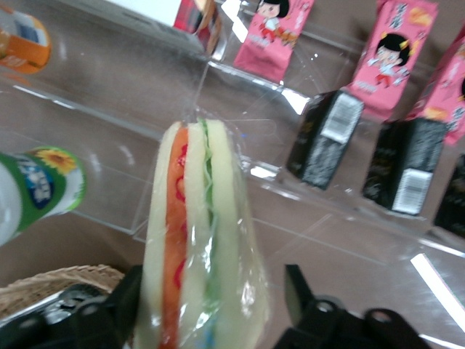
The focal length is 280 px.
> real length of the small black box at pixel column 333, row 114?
7.1 centimetres
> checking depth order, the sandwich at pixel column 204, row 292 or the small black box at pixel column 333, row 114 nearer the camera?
the sandwich
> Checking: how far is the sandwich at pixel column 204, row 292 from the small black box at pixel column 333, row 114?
14.9 centimetres
